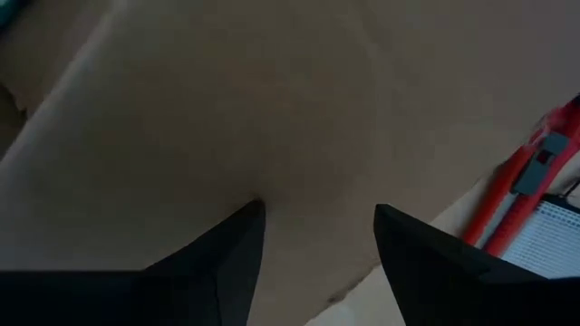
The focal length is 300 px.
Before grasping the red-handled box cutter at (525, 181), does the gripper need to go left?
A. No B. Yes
A.
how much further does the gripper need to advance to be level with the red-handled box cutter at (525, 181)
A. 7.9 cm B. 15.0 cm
A.
